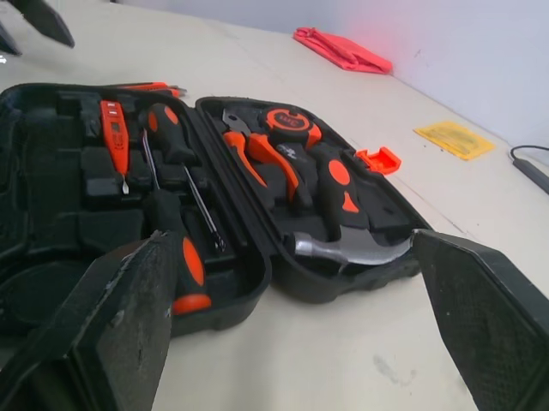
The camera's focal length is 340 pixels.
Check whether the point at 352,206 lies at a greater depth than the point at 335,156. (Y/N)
N

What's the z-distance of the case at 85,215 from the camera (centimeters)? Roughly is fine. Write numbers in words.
nineteen centimetres

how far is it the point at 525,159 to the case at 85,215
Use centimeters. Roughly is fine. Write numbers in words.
sixty-four centimetres

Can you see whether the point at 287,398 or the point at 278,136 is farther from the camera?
the point at 278,136

